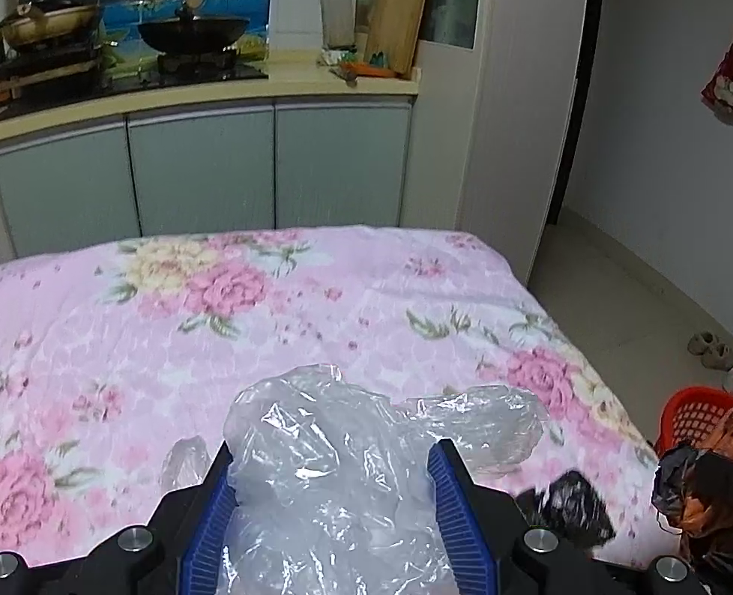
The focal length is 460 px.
**Question:** If you measured from the camera, would the surface at x=480, y=204 or the floral table cover seen at x=49, y=352 be closer?
**Answer:** floral table cover seen at x=49, y=352

**Question:** the depth at the surface at x=128, y=1 in cm?
**Answer:** 113.8

**Question:** Quick one: depth of the surface at x=381, y=197 in cm?
**Answer:** 131.7

**Question:** Roughly how far is the surface at x=260, y=65 from the floral table cover seen at x=49, y=352 in the actual scene in cm?
**Answer:** 124.0

**Question:** how far apart the surface at x=480, y=204 and the surface at x=128, y=1
(Unit: cm)
**Answer:** 128.1

**Question:** the depth at the surface at x=260, y=65 in cm?
**Answer:** 129.1

**Question:** Would you say the surface at x=378, y=109 sits under 200 cm away from the camera?
**Answer:** yes

